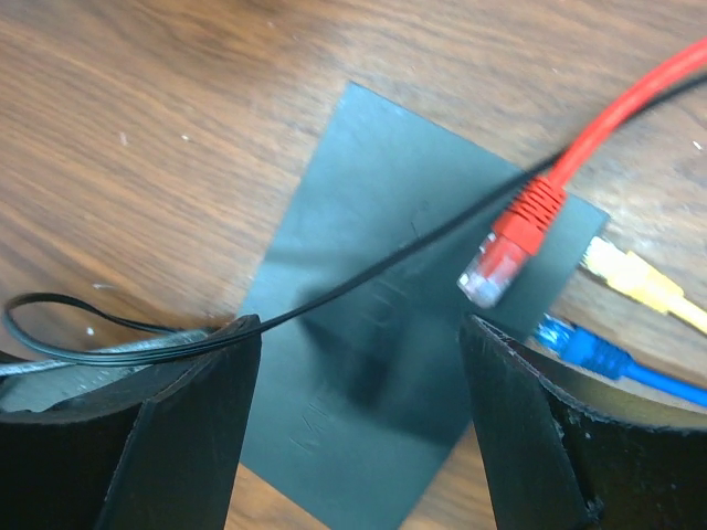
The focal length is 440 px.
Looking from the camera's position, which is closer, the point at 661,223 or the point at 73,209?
the point at 661,223

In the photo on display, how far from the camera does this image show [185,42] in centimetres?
19.6

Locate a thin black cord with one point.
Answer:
(376, 266)

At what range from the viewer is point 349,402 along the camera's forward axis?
168mm

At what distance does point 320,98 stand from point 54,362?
152 mm

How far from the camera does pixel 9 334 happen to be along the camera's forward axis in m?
0.248

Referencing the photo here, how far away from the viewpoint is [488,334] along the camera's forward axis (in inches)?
4.72

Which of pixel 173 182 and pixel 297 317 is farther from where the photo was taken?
pixel 173 182

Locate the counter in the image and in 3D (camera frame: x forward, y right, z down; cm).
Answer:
(134,123), at (20.9, -11.1, -7.2)

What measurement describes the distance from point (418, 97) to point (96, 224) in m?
0.173

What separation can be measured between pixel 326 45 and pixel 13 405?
0.629 feet

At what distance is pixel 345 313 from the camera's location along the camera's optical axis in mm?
164

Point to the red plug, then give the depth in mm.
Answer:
(508,248), 136 mm

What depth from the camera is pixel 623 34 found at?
15.1 cm

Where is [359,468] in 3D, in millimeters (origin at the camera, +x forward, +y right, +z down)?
(170, -1, 77)

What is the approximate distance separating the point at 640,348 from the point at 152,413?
165mm

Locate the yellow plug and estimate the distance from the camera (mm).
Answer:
(630,277), 153 mm

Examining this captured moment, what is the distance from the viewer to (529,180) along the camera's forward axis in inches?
5.54

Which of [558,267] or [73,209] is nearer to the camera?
[558,267]

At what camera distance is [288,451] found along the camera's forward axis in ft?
0.583

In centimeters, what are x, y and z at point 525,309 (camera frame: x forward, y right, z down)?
(14.7, 5.5, 1.3)
